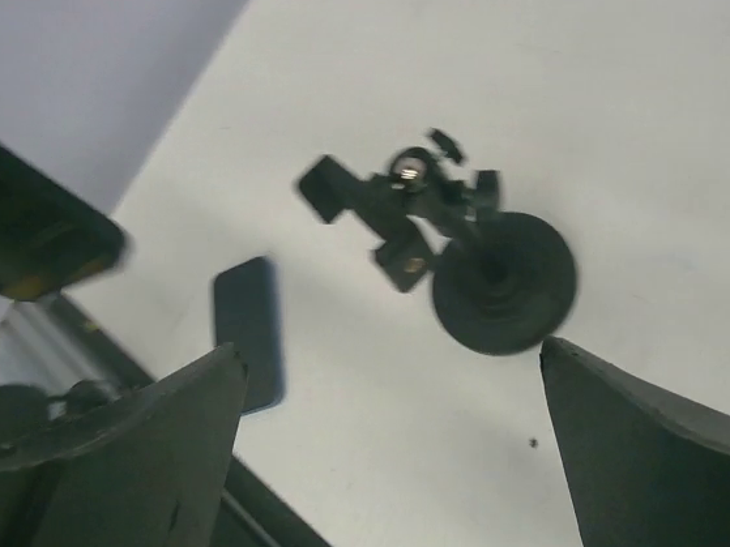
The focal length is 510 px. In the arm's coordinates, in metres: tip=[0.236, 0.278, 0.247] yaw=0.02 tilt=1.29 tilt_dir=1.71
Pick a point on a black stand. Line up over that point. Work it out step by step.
Black stand: at (504, 270)
Spot straight below the gripper: (538, 432)
Error right in the image ≈ -0.010 m
Error up in the image ≈ 0.115 m
Image right, in the arm's axes = (cos(yaw), sin(yaw)) = (cos(0.02), sin(0.02)) = (1.000, 0.020)
Image up, in the arm's axes = (-sin(yaw), cos(yaw)) = (-0.020, 1.000)
Move = error right × image right + error up × image up = -0.010 × (1.000, 0.020) + 0.115 × (-0.020, 1.000) = (-0.012, 0.115) m
Goal = tip + move = (0.236, 0.278) + (-0.012, 0.115) = (0.224, 0.393) m
Distance to move = √((-0.012)² + 0.115²) = 0.116 m
Lined up before the move (within 0.02 m)? 0.116 ≥ 0.02, so no
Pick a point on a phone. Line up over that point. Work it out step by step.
Phone: at (246, 299)
Spot straight below the gripper: (538, 432)
Error right in the image ≈ -0.258 m
Error up in the image ≈ 0.135 m
Image right, in the arm's axes = (cos(yaw), sin(yaw)) = (cos(0.02), sin(0.02)) = (1.000, 0.020)
Image up, in the arm's axes = (-sin(yaw), cos(yaw)) = (-0.020, 1.000)
Move = error right × image right + error up × image up = -0.258 × (1.000, 0.020) + 0.135 × (-0.020, 1.000) = (-0.261, 0.130) m
Goal = tip + move = (0.236, 0.278) + (-0.261, 0.130) = (-0.025, 0.408) m
Distance to move = √((-0.261)² + 0.130²) = 0.292 m
Lined up before the move (within 0.02 m)? 0.292 ≥ 0.02, so no
